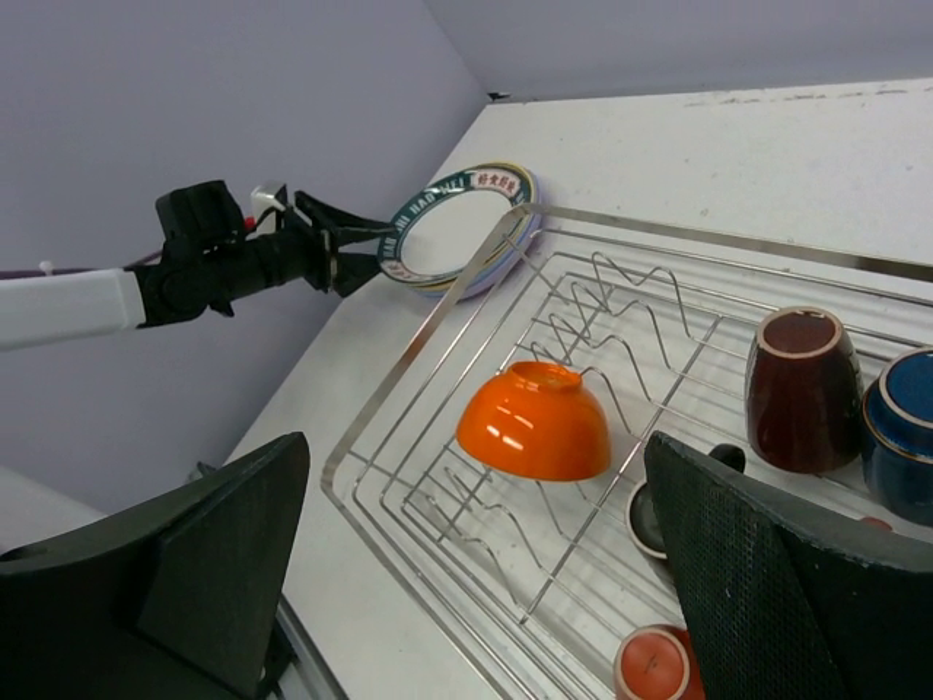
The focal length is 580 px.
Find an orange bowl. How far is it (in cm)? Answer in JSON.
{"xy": [532, 423], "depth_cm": 38.2}
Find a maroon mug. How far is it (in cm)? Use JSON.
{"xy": [802, 372], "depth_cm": 29.8}
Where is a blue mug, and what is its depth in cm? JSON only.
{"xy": [898, 400], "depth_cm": 26.4}
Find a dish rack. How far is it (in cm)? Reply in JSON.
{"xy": [529, 572], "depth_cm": 44.7}
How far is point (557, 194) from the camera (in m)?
0.673
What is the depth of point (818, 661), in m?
0.072
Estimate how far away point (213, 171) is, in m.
0.735
